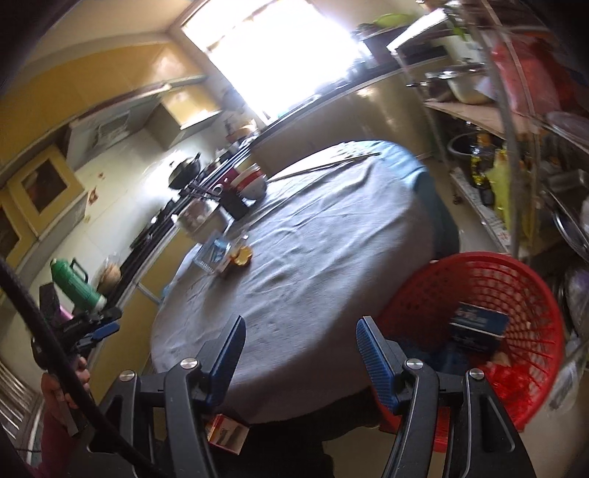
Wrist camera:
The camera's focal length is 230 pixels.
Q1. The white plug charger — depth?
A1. not in view

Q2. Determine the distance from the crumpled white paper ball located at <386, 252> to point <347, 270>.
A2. not in the image

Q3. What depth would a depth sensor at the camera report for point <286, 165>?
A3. 1718 millimetres

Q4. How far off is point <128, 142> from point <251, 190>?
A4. 1488 millimetres

